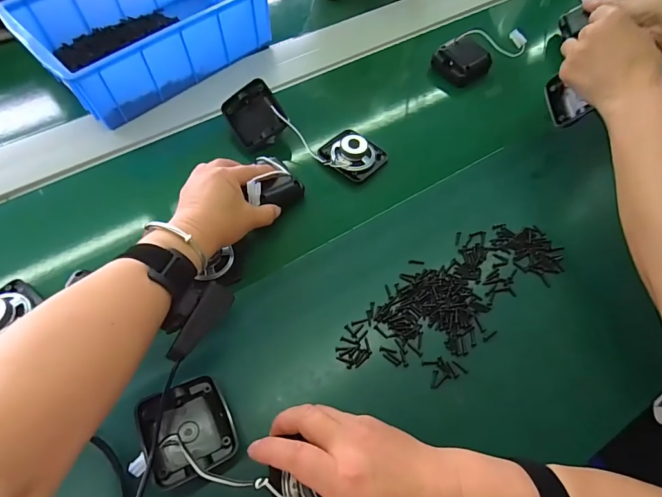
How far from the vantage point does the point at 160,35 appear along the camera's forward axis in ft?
1.55

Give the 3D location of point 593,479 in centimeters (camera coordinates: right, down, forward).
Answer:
(17.5, 15.4, 25.7)

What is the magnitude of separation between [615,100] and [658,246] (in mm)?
154

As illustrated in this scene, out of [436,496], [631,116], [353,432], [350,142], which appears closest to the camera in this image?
[436,496]

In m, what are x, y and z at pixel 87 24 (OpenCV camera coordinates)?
(-0.354, -0.325, 0.572)

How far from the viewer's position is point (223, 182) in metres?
0.37

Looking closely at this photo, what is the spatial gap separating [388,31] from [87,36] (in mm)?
471

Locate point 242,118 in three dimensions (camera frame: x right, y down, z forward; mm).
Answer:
(-114, -167, 505)

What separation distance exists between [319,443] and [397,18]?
2.210ft

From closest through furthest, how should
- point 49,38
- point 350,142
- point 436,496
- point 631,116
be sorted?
point 436,496 < point 631,116 < point 350,142 < point 49,38

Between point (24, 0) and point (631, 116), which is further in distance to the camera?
point (24, 0)

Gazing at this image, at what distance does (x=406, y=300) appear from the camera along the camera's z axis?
39.2cm

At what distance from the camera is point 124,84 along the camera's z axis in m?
0.48

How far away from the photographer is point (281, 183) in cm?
43.9

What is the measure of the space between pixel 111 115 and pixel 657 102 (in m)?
0.59

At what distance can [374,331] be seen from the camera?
1.244 ft

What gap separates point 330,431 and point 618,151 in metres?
0.37

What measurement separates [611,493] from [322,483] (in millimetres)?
185

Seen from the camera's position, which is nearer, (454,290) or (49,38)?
(454,290)

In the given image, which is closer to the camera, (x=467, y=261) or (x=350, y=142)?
(x=467, y=261)

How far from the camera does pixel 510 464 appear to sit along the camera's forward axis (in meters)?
0.27

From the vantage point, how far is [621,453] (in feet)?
1.80

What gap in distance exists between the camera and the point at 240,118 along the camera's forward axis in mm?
505
